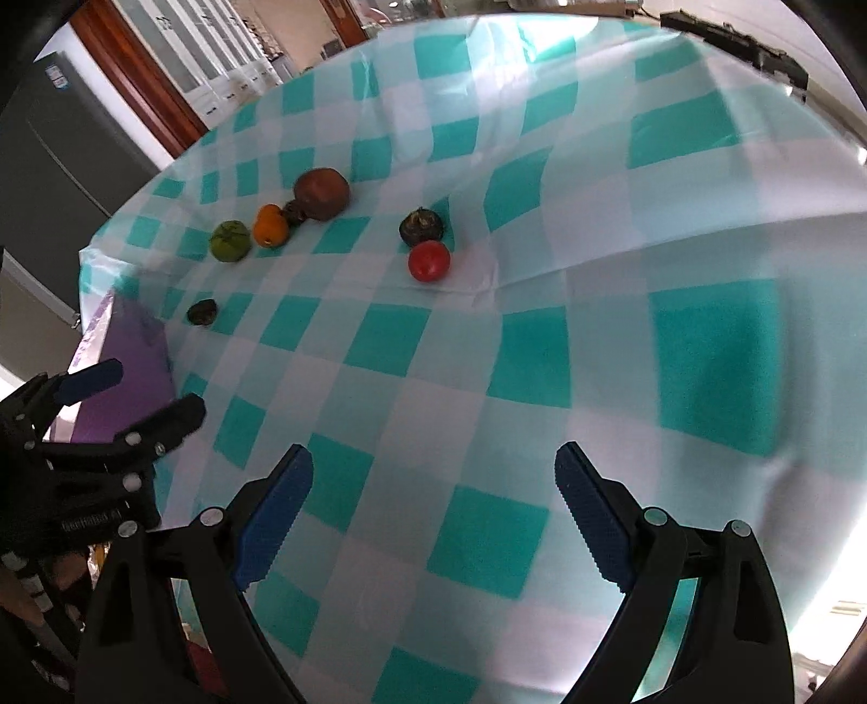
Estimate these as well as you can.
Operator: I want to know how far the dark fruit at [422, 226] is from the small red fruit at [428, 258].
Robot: A straight line from the dark fruit at [422, 226] to the small red fruit at [428, 258] would be 4.3 cm long.
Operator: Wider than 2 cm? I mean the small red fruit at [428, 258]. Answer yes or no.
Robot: Yes.
